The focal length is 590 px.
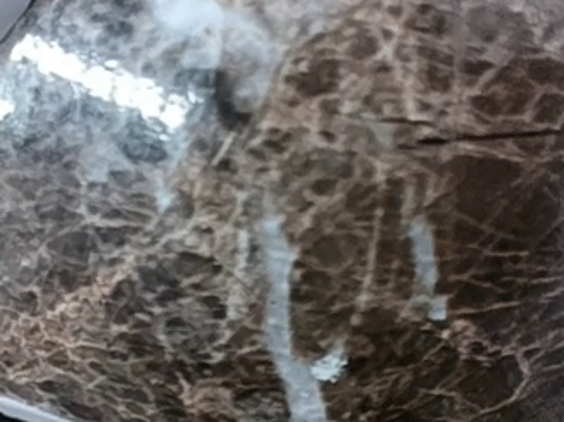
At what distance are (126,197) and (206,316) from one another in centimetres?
1.8

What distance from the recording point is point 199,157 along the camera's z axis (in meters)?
0.061

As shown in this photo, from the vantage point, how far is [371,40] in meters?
0.053

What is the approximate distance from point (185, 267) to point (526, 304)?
0.040 metres

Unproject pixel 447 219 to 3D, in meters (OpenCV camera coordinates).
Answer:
(0.017, 0.001, 0.061)

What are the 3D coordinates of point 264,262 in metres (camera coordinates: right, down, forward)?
(-0.002, 0.006, 0.067)

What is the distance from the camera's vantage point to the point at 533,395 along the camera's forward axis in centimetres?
7.1

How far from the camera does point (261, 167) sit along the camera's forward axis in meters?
0.061

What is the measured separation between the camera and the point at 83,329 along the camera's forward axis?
76 millimetres

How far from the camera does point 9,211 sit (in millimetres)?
68

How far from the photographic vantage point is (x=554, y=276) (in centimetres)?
6.2

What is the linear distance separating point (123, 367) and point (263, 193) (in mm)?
35

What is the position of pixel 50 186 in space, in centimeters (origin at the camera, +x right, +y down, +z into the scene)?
(-2.7, -0.3, 6.5)

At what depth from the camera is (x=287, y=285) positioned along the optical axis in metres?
0.068

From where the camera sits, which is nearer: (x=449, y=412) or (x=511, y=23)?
(x=511, y=23)

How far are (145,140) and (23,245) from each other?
0.078ft

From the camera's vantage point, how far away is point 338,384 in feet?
0.245

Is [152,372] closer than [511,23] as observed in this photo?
No

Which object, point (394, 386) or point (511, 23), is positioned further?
point (394, 386)

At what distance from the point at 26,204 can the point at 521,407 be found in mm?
70

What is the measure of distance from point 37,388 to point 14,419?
1.2 centimetres
